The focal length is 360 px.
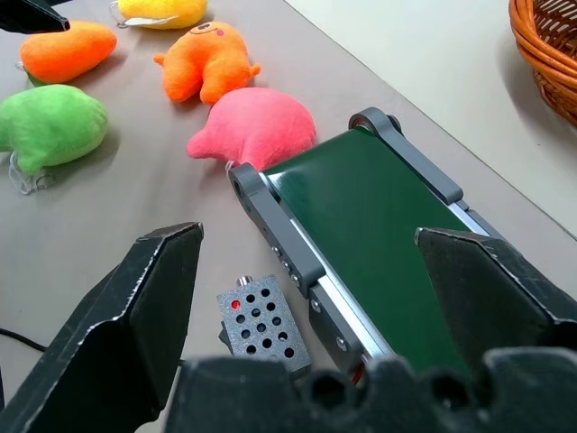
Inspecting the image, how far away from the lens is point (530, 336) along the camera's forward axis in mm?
61

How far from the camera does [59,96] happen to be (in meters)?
0.301

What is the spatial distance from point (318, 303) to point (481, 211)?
0.172 metres

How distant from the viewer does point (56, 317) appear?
243 millimetres

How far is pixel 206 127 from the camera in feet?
0.955

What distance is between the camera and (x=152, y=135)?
13.30 inches

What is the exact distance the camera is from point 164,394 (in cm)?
6.9

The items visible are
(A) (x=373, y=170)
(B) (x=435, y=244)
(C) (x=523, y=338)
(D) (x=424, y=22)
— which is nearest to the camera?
(C) (x=523, y=338)

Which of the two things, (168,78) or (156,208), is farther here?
(168,78)

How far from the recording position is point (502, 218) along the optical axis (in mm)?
273

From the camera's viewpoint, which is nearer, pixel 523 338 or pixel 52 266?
pixel 523 338

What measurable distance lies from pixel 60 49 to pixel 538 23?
19.00 inches

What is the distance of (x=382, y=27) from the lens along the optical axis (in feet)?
1.413

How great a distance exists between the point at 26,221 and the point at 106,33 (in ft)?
0.759

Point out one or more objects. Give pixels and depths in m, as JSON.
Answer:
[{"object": "toy", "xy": [67, 50], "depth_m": 0.366}, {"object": "orange fish plush", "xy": [207, 63], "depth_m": 0.346}, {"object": "green plush", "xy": [50, 122], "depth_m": 0.288}]

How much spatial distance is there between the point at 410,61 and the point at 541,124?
14.5 centimetres

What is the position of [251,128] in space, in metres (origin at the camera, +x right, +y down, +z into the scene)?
(-0.026, -0.066, 0.276)

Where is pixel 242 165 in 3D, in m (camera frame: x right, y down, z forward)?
(-0.026, -0.031, 0.228)
